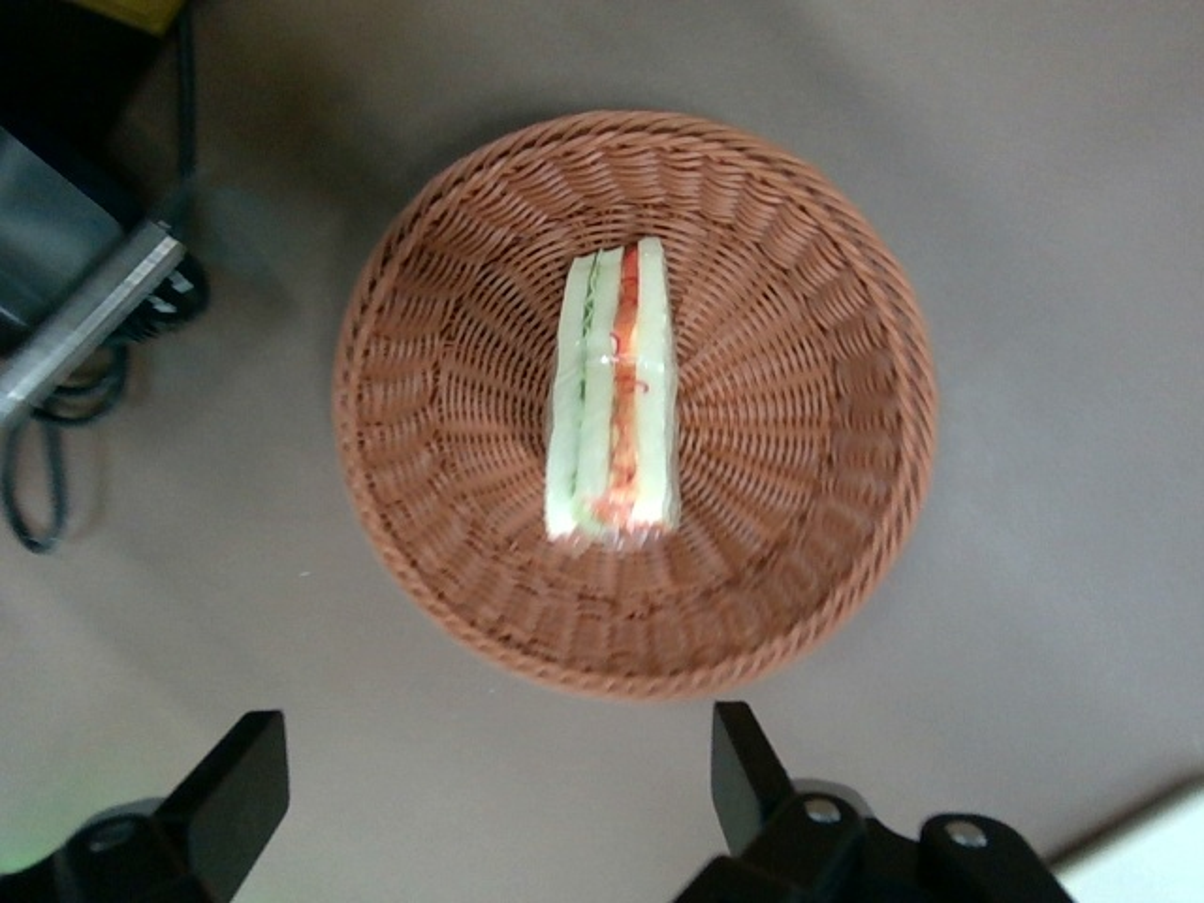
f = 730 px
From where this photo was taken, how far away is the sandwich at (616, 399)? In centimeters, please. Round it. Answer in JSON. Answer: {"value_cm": 30}
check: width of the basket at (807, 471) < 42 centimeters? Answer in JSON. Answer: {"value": true}
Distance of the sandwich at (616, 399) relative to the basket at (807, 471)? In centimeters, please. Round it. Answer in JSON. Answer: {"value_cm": 14}
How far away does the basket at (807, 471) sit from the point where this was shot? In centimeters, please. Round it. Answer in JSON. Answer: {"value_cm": 39}
